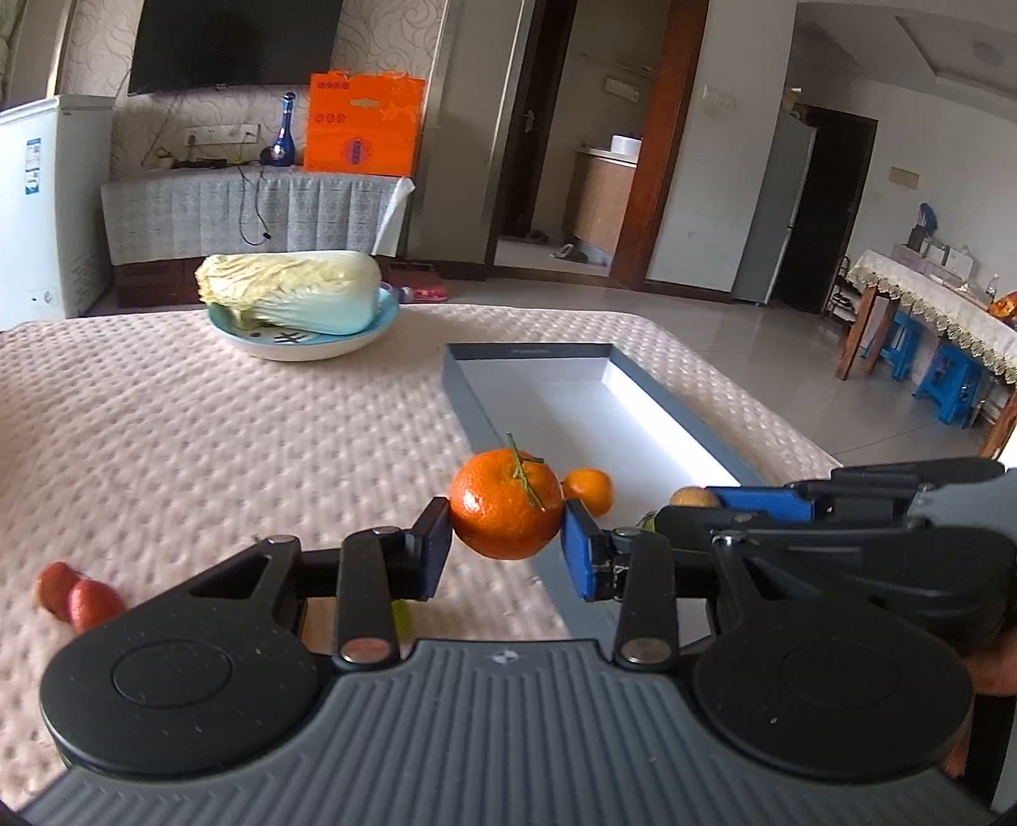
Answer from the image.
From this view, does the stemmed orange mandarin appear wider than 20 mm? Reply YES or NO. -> YES.
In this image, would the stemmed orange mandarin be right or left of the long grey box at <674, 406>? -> left
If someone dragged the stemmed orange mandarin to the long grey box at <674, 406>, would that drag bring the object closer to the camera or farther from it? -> farther
